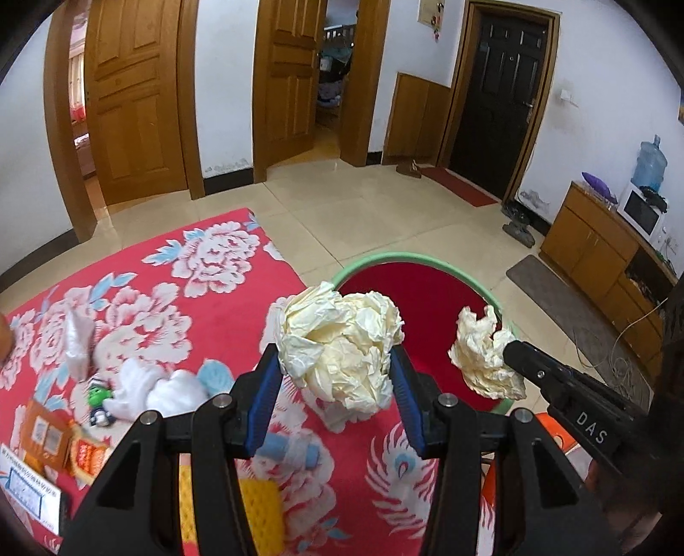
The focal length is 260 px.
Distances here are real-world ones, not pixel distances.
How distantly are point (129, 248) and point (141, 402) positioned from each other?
267mm

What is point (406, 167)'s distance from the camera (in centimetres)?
208.3

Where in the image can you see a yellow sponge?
(257, 509)

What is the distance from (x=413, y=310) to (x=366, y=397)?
30.8 centimetres

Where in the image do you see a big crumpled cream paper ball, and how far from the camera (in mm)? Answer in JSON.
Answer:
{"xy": [338, 338], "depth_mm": 108}

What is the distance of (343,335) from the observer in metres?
0.109

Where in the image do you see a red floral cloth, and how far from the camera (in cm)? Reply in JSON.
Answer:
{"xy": [180, 274], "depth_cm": 25.9}

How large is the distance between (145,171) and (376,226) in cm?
166.0

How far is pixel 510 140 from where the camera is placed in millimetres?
1758

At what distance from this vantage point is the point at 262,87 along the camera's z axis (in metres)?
1.246

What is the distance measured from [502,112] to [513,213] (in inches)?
40.01

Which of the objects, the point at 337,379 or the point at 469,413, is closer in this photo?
the point at 469,413

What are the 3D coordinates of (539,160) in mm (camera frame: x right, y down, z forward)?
(1655, -1013, 1517)

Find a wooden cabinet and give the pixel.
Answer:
[599,252]

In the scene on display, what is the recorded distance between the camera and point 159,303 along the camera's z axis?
22.7 centimetres

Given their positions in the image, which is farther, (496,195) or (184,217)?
(496,195)

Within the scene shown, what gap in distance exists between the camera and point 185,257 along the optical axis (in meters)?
0.280

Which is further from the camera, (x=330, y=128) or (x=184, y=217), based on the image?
(x=330, y=128)

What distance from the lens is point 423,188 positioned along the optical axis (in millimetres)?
1938

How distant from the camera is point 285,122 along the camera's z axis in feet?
6.097

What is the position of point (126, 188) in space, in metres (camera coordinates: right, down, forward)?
(-1.585, -0.704, 1.392)
